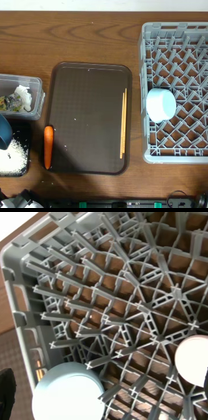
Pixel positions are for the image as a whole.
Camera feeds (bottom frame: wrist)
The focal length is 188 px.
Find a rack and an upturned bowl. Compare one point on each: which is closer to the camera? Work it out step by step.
Rack: at (15, 298), depth ~ 34.7 cm
Upturned bowl: at (67, 394), depth ~ 27.8 cm
Compare the depths: 27.8 < 34.7
Answer: upturned bowl
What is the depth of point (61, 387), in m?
0.28
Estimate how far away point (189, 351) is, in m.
0.22
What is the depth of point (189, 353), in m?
0.22
